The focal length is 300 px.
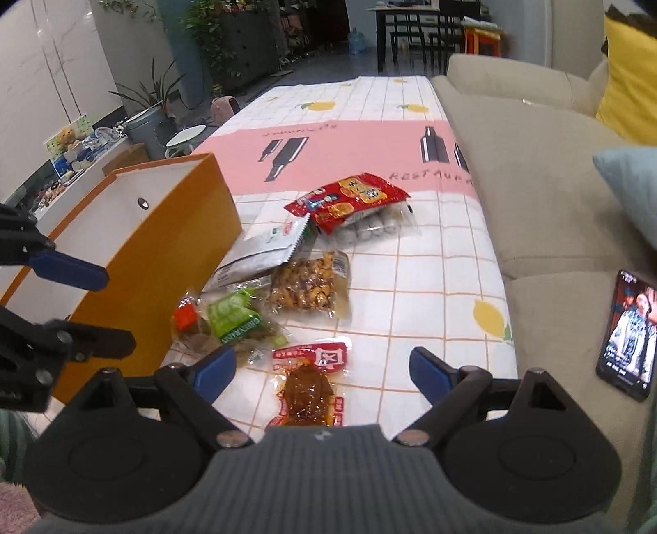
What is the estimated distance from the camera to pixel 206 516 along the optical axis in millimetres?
34

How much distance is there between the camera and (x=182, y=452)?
49 mm

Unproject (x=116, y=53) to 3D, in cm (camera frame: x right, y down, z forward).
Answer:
(-149.6, -162.3, 137.1)

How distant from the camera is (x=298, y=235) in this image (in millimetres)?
265

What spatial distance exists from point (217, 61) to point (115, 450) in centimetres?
333.9

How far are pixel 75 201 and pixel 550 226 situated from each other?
1.88m

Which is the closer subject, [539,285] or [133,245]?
[133,245]

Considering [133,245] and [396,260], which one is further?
[396,260]

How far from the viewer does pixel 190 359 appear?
27.1 centimetres

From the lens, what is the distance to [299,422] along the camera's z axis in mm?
207

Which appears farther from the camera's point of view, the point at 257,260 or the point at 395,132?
the point at 395,132

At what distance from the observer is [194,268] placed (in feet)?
1.02

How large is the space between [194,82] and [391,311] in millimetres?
3109

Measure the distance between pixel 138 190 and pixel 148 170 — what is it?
0.184 ft

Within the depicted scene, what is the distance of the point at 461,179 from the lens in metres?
0.40

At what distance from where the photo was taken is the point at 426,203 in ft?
1.20

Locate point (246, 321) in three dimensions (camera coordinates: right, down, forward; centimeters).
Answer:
(-6.2, 3.4, 24.2)
